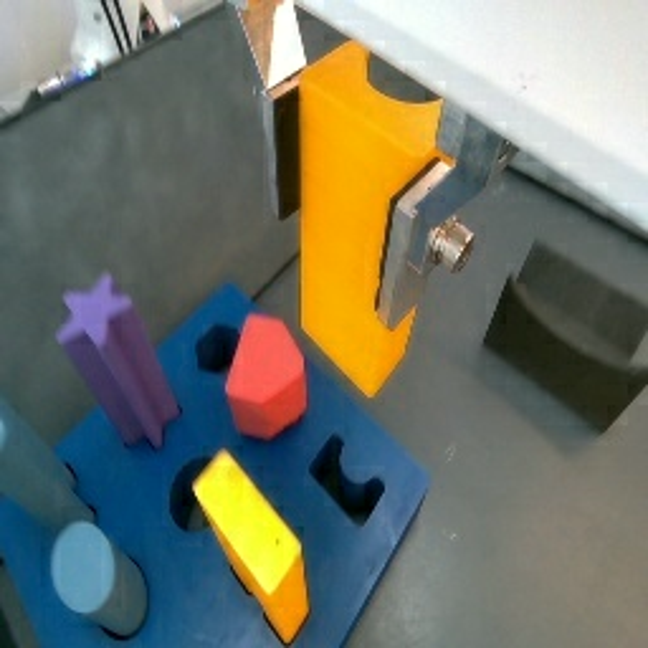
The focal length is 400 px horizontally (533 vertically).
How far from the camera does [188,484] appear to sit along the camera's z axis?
0.311 metres

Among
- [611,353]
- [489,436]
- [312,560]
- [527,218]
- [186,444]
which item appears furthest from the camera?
[527,218]

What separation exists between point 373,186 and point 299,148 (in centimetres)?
3.2

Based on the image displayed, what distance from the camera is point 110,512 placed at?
0.281 meters

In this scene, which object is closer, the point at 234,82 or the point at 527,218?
the point at 234,82

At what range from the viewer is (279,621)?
0.660 feet

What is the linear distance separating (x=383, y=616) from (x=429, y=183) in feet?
0.873

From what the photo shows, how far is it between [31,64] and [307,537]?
33.07 inches

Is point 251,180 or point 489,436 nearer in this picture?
point 489,436

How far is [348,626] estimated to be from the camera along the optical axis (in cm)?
24.6

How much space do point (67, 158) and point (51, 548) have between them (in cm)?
23.7

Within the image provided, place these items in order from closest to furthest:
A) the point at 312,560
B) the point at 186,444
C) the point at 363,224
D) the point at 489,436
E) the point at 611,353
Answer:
the point at 363,224 < the point at 312,560 < the point at 186,444 < the point at 489,436 < the point at 611,353

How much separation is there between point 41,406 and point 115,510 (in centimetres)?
10.8

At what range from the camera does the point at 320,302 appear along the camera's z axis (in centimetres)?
18.7

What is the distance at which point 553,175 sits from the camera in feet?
1.657

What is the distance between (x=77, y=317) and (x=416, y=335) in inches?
12.00

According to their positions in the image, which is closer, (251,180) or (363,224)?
(363,224)

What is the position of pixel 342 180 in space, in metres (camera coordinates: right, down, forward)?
(0.010, -0.039, 0.143)

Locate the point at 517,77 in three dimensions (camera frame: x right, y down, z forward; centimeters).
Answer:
(3.5, -3.2, 6.8)

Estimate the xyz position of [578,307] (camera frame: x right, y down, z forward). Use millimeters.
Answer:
(272, -15, 408)

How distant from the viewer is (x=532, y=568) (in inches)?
12.03

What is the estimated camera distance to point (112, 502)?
28.5cm

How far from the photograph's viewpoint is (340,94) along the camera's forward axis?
0.130 m
